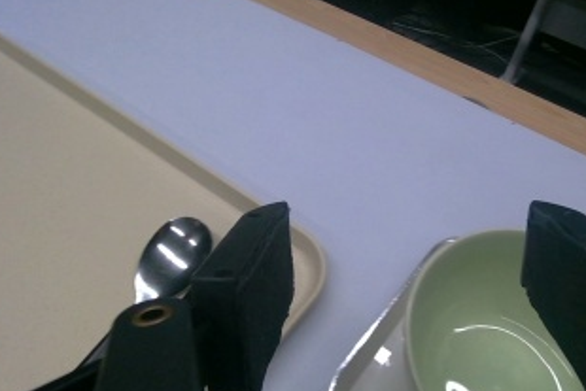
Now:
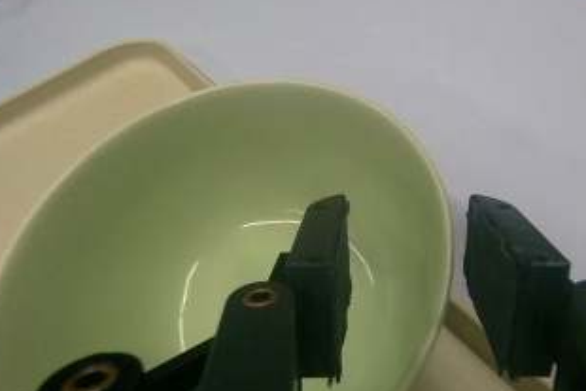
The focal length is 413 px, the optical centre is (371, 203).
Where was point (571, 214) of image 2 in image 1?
[279, 136]
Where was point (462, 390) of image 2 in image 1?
[204, 207]
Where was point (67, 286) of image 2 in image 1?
out of view
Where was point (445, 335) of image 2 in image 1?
[198, 186]
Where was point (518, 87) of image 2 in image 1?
[262, 78]
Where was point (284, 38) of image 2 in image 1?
[104, 40]
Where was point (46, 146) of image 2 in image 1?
out of view
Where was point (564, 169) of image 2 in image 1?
[280, 117]
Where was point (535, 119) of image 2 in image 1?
[269, 94]
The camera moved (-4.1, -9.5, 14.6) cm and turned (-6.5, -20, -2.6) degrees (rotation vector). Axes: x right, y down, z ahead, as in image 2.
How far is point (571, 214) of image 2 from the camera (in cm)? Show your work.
Match in image 1: (279, 136)
Lens distortion: small
With the camera's turn undone = (279, 136) rotated by (6.5, 20, 2.6) degrees = (429, 87)
Shift in x = 429 − 571 = -142 px
Pixels from centre = 429 − 371 = 58 px
Depth = (focal length × move right − pixels from centre × move ahead) ÷ shift = (413 × (-4.1) − 58 × 14.6) ÷ (-142) = (-1693.3 − 846.8) ÷ (-142) = -2540.1 ÷ (-142) = 17.9 cm
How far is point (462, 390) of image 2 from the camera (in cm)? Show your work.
Match in image 1: (204, 207)
Lens distortion: small
With the camera's turn undone = (204, 207) rotated by (6.5, 20, 2.6) degrees = (357, 157)
Shift in y = 157 − 390 = -233 px
Pixels from centre = 157 − 203 = -46 px
Depth = (focal length × move down − pixels from centre × move ahead) ÷ shift = (413 × (-9.5) − (-46) × 14.6) ÷ (-233) = (-3923.5 − (-671.6)) ÷ (-233) = -3251.9 ÷ (-233) = 14.0 cm
